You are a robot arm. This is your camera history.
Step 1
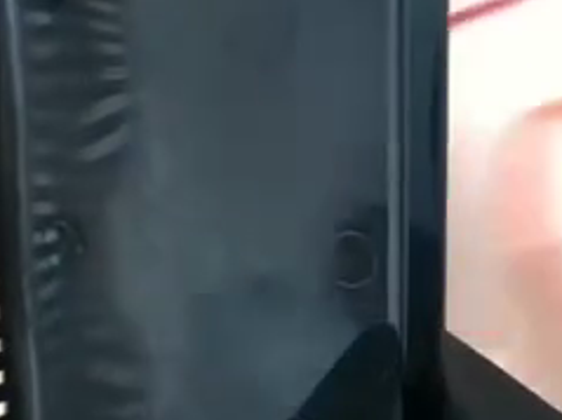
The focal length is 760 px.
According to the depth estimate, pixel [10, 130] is 165 mm from the camera.
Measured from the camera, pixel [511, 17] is 214 mm away.
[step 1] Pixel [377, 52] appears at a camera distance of 142 mm.
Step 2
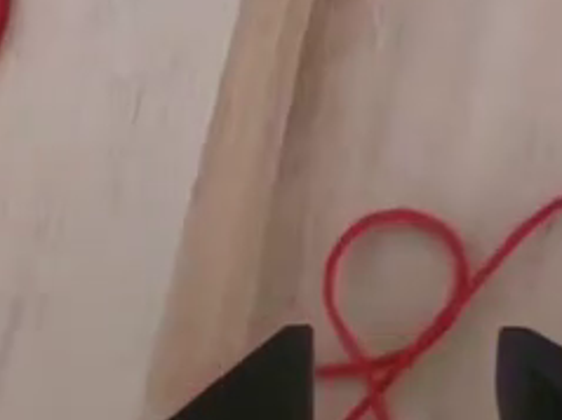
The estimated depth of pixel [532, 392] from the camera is 86 mm.
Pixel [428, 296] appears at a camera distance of 131 mm.
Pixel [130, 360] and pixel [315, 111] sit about 56 mm from each other.
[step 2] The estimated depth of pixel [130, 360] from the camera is 139 mm.
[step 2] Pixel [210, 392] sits 83 mm from the camera.
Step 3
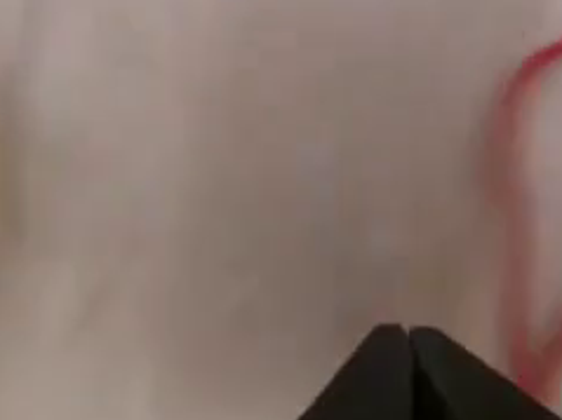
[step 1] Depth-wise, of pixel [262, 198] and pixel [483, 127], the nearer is pixel [262, 198].
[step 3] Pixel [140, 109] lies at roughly 107 mm from the camera.
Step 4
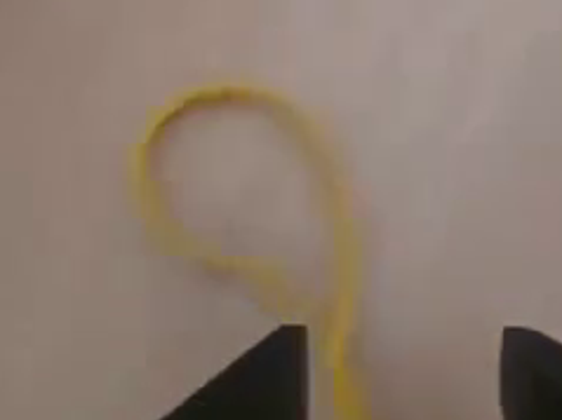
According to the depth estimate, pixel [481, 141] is 136 mm from the camera.
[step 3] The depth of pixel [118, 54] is 106 mm.
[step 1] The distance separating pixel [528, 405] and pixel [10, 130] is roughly 127 mm.
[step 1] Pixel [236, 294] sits 154 mm from the camera.
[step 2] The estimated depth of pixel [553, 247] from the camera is 128 mm.
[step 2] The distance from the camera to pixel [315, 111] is 137 mm.
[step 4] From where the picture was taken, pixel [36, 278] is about 124 mm away.
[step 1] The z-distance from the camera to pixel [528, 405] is 76 mm.
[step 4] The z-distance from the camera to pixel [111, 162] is 128 mm.
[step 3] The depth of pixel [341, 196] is 109 mm.
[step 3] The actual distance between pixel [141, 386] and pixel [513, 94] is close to 68 mm.
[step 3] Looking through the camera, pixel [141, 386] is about 112 mm away.
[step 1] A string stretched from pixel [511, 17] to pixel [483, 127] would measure 33 mm.
